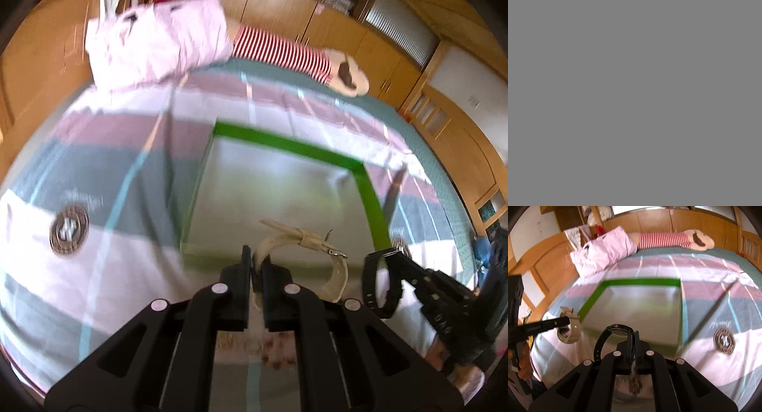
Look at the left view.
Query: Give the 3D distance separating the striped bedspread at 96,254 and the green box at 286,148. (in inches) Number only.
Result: 13.1
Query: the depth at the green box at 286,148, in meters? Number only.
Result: 0.319
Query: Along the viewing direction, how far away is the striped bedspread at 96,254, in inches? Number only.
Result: 7.3
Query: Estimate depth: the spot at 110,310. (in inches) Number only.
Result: 6.2
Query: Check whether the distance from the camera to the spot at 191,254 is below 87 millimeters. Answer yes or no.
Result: No
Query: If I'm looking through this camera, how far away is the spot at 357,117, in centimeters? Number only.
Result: 66.0
